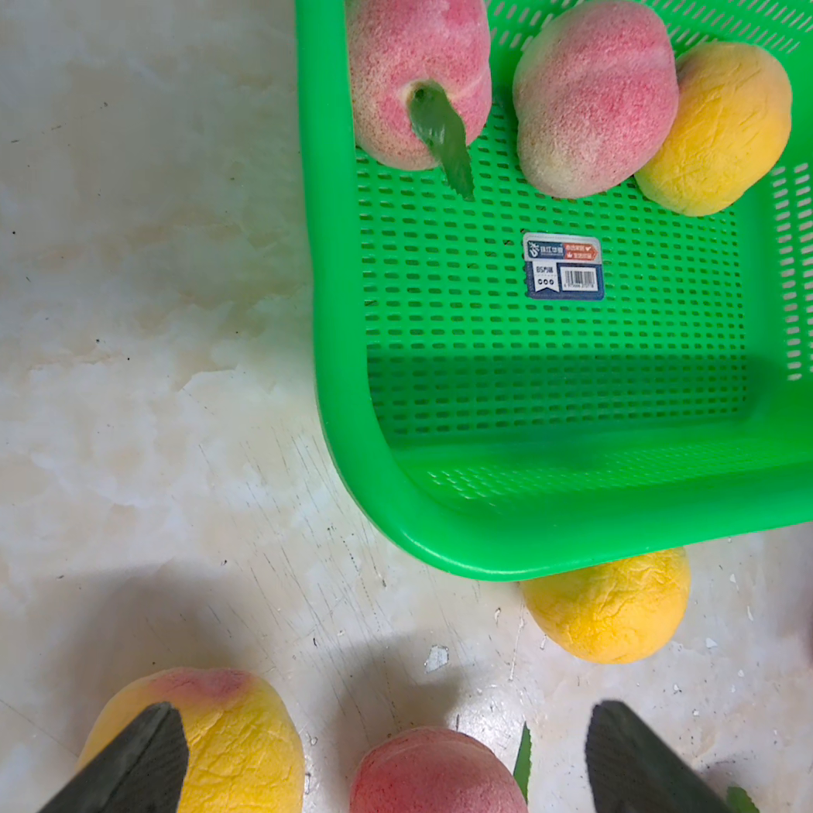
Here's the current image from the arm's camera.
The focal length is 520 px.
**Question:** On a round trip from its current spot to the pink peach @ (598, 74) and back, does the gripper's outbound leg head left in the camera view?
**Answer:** No.

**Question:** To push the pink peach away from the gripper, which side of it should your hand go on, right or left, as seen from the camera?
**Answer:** Left.

